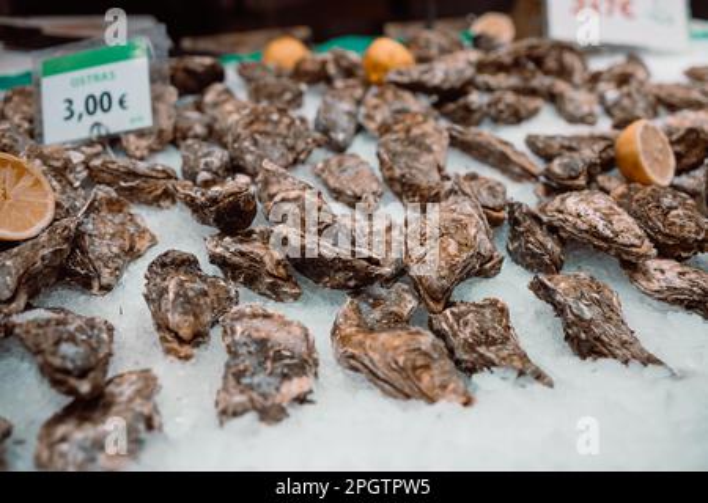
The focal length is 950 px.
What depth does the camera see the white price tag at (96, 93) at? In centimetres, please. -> 81 centimetres.
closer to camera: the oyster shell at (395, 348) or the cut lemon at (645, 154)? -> The oyster shell.
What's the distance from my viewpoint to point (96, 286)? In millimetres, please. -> 672 millimetres.
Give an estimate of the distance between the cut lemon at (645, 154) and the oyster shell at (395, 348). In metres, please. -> 0.30 metres.
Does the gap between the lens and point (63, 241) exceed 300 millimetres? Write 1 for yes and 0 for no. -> 1
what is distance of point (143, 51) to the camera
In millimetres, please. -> 809 millimetres.
